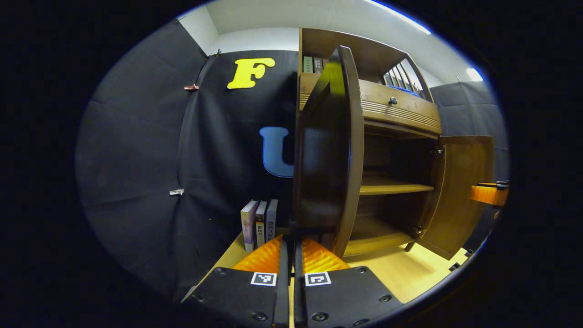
**Question:** Out of point (273, 67) and point (400, 116), which one is the farther away? Format: JSON
**Answer:** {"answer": "point (273, 67)"}

**Question:** Along the viewing direction, how far away is point (369, 206) in centimetres? Roughly is fine. Format: JSON
**Answer:** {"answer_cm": 77}

**Question:** Could you estimate how far point (182, 152) is from the camera in centimetres? Roughly is fine. Format: JSON
**Answer:** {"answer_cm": 69}

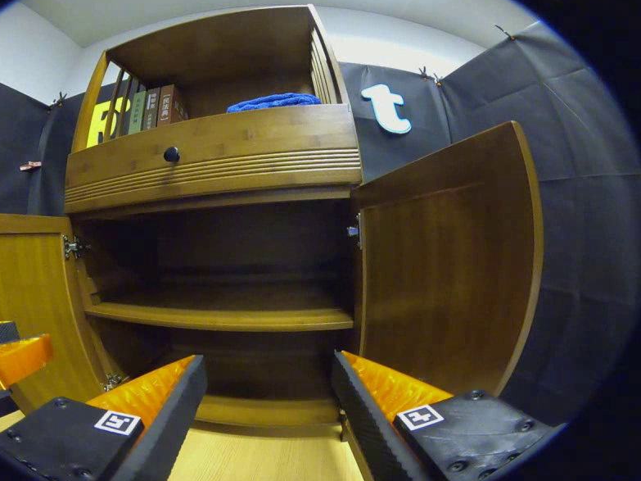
**Question:** Out of point (296, 76) and point (88, 106), which one is the farther away? Format: JSON
**Answer:** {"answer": "point (296, 76)"}

**Question:** Along the viewing direction, how far away is point (94, 409) in centimetres? Roughly is fine. Format: JSON
**Answer:** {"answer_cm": 5}

**Question:** Could you estimate how far point (324, 83) is from the camera in centimetres? Roughly is fine. Format: JSON
**Answer:** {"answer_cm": 52}

